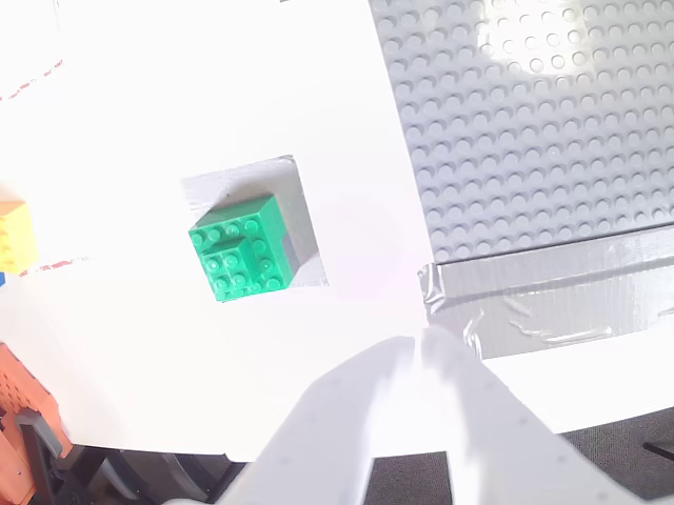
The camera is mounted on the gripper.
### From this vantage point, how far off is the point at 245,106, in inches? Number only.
8.2

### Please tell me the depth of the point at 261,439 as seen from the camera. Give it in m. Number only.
0.276

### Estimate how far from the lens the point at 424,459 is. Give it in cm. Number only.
109.6

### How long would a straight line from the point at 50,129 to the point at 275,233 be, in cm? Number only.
12.4

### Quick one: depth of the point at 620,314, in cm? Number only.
21.8

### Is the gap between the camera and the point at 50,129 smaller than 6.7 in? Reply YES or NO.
NO

